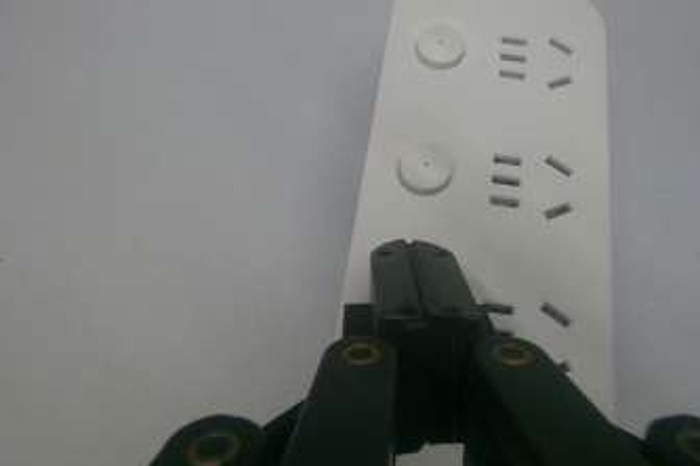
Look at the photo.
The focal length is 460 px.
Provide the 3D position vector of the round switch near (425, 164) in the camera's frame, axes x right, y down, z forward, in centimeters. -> (1.8, -2.3, 12.2)
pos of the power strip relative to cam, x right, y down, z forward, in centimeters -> (3.5, -2.1, 12.2)
